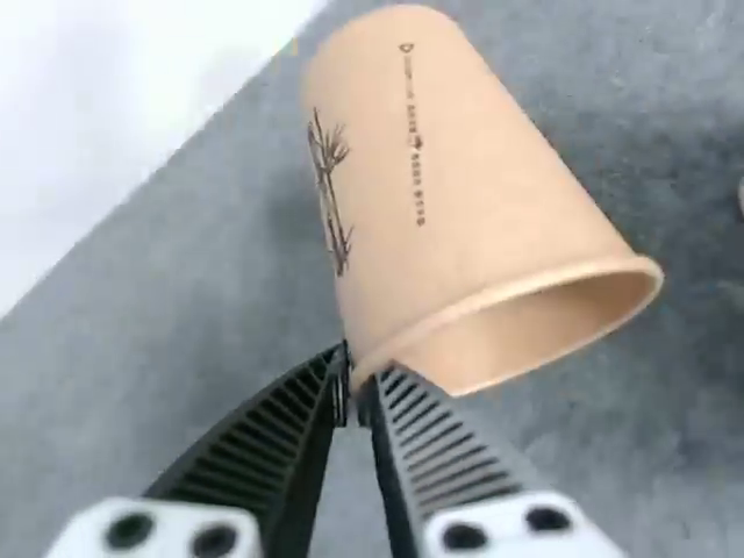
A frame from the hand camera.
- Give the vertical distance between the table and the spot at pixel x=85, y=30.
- 7.2cm
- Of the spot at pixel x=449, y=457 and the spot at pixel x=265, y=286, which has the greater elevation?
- the spot at pixel x=449, y=457
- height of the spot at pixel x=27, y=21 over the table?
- 9.5cm
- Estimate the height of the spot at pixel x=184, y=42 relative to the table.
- 2.8cm
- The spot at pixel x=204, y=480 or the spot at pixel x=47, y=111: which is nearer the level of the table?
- the spot at pixel x=47, y=111
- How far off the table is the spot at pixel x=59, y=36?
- 7.9cm
